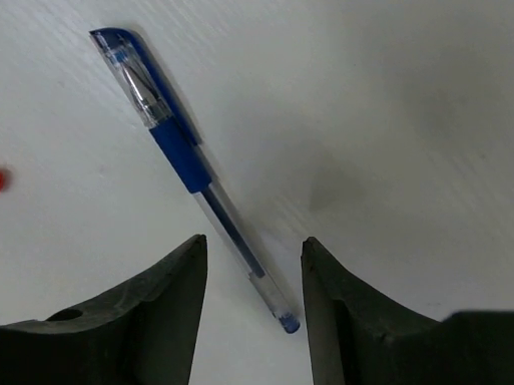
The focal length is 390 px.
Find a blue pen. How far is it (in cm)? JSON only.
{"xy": [140, 78], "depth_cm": 13.5}
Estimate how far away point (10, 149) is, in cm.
16.2
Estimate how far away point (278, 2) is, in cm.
12.2
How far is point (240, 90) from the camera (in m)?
0.138
